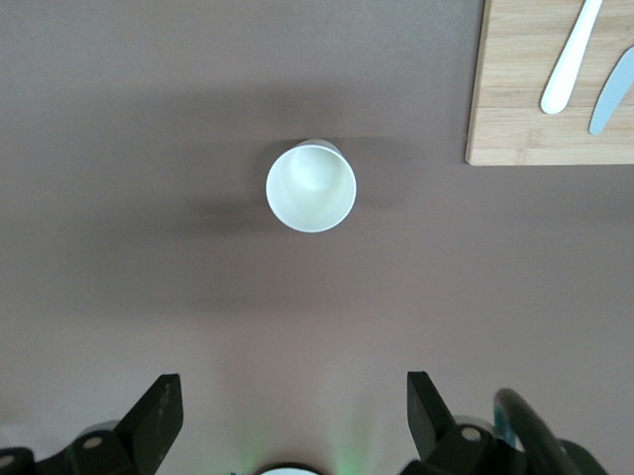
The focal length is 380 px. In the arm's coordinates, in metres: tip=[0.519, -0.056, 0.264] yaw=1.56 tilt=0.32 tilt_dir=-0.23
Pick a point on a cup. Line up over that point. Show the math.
Cup: pixel (311, 183)
Going straight down, the gripper lands at: (321, 203)
Error right in the image: about -0.012 m
Error up in the image: about 0.010 m
Image right, in the arm's axes = (cos(yaw), sin(yaw)) = (cos(1.56), sin(1.56)) = (0.011, 1.000)
Image up, in the arm's axes = (-sin(yaw), cos(yaw)) = (-1.000, 0.011)
Move = error right * image right + error up * image up = -0.012 * (0.011, 1.000) + 0.010 * (-1.000, 0.011) = (-0.010, -0.012) m
Target = tip + move = (0.519, -0.056) + (-0.010, -0.012) = (0.509, -0.068) m
Length of the move = sqrt((-0.010)^2 + (-0.012)^2) = 0.016 m
Lined up before the move (within 0.02 m)? 0.016 < 0.02, so yes
